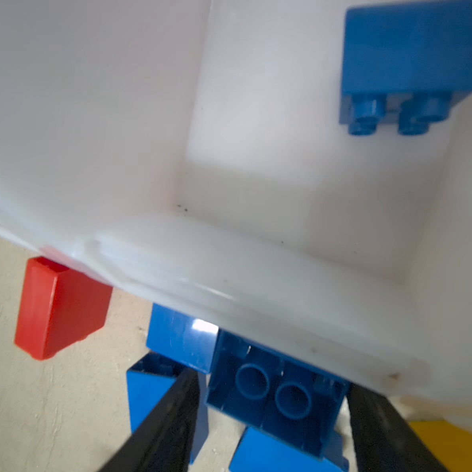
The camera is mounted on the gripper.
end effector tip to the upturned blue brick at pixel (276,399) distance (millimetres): 9
